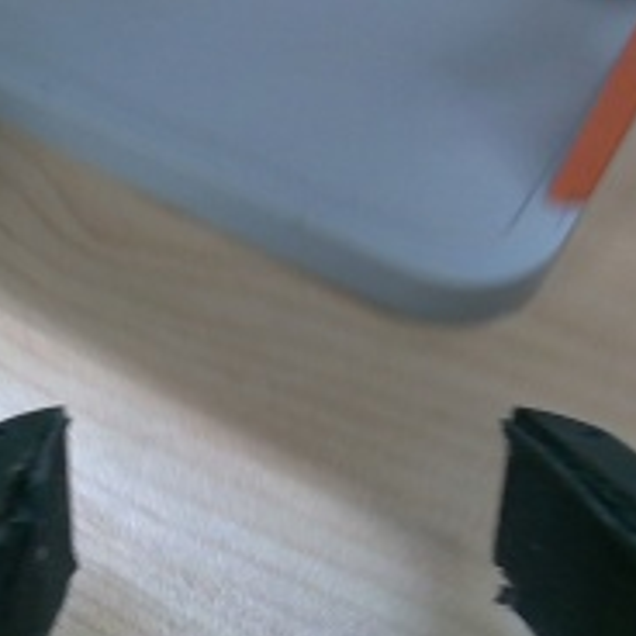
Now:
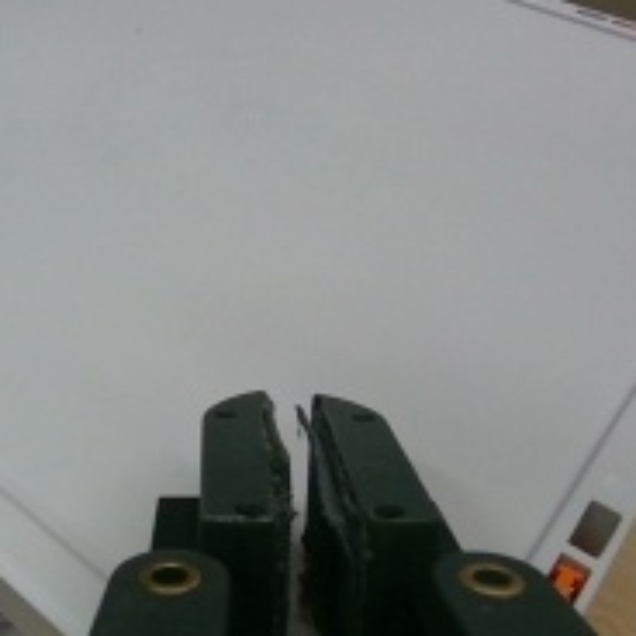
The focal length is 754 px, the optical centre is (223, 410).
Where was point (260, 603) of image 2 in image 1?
on the gripper
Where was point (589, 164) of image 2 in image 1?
out of view
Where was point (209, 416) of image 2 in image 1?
on the gripper
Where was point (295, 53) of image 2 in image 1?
out of view
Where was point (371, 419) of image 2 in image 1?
on the gripper
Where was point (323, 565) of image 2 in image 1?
on the gripper
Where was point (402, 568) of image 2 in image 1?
on the gripper
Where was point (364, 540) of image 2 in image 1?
on the gripper
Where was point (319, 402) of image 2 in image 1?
on the gripper
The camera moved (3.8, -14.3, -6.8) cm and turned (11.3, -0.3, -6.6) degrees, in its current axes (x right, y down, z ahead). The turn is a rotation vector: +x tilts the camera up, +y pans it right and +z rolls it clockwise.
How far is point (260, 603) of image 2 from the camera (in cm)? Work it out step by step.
Same point in image 1: it moves with the camera, so can't triangulate
Depth ≈ 7.6 cm
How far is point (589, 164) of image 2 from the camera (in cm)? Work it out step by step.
Same point in image 1: out of view, so can't triangulate
Depth ≈ 18.2 cm
